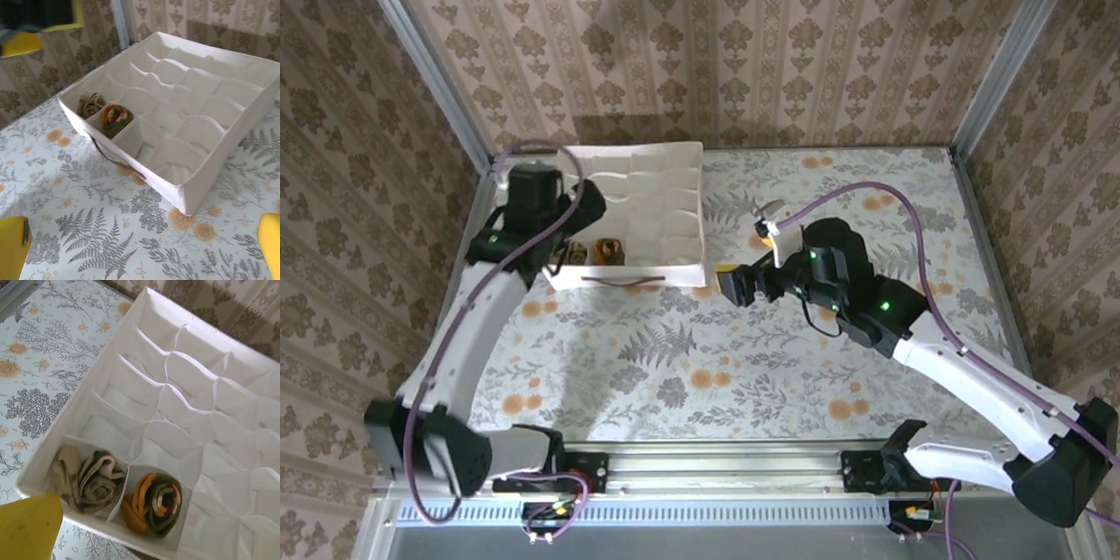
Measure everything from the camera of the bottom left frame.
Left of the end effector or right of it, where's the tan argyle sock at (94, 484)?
left
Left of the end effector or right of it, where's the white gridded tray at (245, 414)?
right
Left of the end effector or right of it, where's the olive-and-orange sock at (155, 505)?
left
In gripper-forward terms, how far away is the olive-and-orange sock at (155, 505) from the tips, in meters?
0.106 meters
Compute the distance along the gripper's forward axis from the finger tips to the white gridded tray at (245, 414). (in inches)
10.0 inches
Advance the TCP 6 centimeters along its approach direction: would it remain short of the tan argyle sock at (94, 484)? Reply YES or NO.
YES
